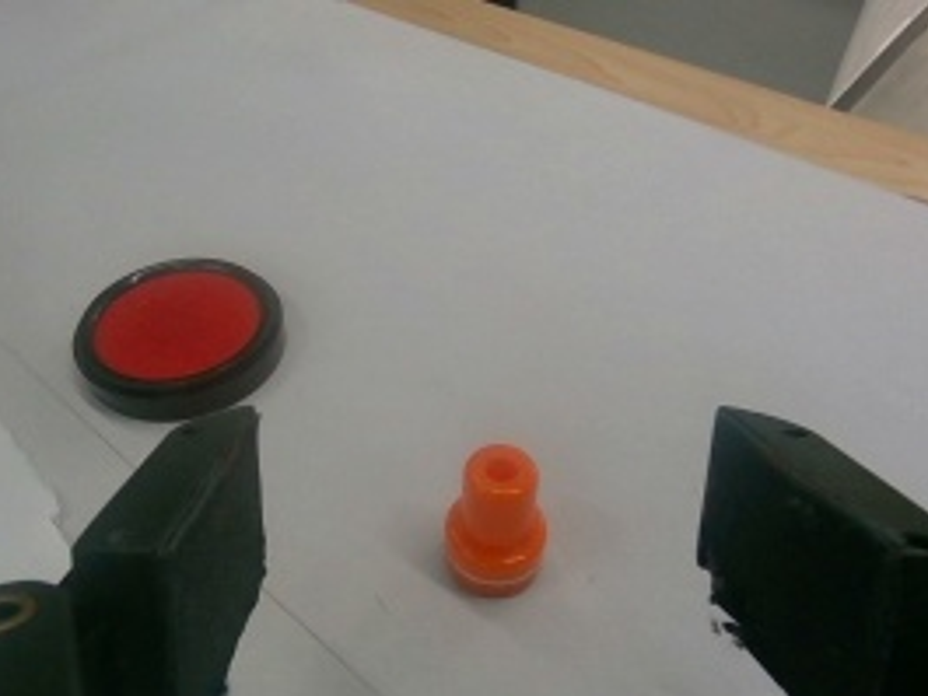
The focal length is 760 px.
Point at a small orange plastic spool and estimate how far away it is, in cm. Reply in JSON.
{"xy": [495, 519], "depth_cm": 18.3}
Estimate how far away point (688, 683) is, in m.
0.183
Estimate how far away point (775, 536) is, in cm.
8.3
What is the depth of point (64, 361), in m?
0.262
